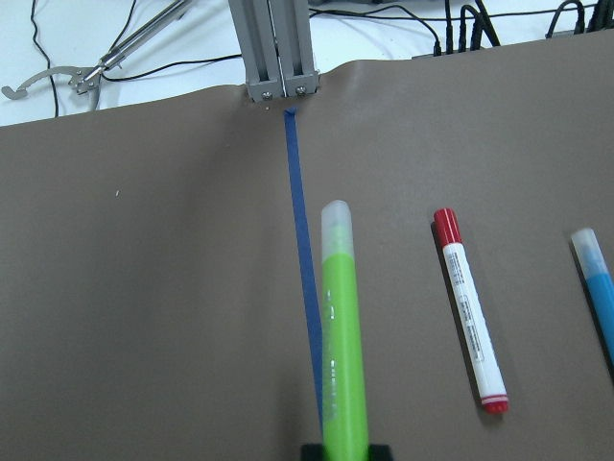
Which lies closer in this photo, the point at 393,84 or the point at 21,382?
the point at 21,382

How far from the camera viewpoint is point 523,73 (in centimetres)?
42.4

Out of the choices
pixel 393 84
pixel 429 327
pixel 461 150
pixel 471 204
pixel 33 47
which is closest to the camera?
pixel 429 327

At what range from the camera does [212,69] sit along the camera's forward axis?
0.633m

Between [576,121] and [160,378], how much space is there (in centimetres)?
40.2

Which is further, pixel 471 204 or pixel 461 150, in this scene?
pixel 461 150

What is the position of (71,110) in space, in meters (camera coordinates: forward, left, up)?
(0.616, 0.329, 0.165)

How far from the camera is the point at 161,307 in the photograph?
33.9 centimetres

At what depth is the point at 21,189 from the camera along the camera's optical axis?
415mm

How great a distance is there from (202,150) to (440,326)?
0.260 metres

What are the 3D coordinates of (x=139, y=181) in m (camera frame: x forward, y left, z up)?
(0.405, 0.153, 0.044)

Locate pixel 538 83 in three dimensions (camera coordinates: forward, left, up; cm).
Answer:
(41.5, -21.8, 13.7)

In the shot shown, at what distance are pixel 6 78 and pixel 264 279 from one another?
60.0 cm

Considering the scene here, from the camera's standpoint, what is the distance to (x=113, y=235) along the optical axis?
37.7 centimetres

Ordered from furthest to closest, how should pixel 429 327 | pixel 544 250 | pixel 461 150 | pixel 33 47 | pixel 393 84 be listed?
pixel 33 47
pixel 393 84
pixel 461 150
pixel 544 250
pixel 429 327

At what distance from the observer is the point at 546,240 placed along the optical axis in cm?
33.4

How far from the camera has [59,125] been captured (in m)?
0.454

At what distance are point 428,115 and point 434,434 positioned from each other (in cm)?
27.0

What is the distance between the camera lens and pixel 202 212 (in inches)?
14.95

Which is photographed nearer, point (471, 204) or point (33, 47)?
point (471, 204)

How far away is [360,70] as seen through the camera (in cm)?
43.9

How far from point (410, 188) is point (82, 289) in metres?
0.278

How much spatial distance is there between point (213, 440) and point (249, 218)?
16.9 cm
